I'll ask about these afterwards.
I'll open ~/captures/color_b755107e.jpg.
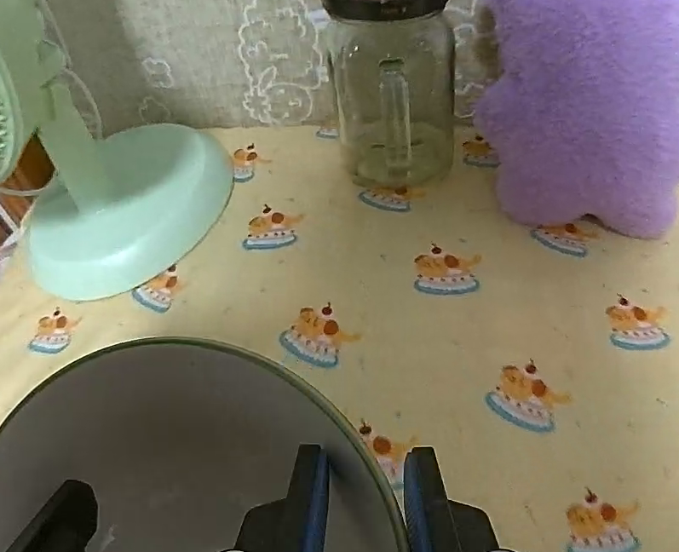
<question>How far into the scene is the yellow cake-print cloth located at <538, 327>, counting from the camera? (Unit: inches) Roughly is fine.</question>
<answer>Around 11 in.</answer>
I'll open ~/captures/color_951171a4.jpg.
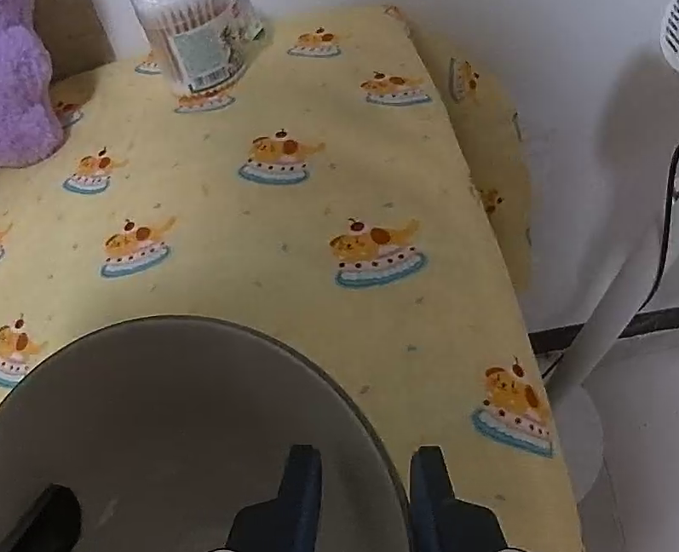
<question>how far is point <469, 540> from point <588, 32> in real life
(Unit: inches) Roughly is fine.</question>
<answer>I'd say 18 in.</answer>
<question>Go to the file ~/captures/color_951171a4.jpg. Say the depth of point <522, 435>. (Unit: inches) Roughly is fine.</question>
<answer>7 in or so.</answer>
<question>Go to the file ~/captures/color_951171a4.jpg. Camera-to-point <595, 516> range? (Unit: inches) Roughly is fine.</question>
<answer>Its depth is about 30 in.</answer>
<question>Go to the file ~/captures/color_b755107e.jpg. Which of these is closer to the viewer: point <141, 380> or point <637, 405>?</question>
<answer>point <141, 380></answer>
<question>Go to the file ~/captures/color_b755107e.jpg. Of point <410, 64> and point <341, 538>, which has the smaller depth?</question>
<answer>Point <341, 538> is in front.</answer>
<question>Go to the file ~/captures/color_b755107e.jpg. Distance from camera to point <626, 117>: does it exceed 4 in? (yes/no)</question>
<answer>yes</answer>
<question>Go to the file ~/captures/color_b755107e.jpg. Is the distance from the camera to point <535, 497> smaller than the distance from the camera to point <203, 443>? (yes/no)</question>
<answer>no</answer>
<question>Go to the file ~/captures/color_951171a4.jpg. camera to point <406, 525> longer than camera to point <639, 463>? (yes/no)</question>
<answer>no</answer>
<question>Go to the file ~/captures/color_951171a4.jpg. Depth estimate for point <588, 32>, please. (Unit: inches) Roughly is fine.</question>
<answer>Estimated at 15 in.</answer>
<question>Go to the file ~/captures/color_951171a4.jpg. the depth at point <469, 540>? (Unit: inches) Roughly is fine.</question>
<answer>Looks like 3 in.</answer>
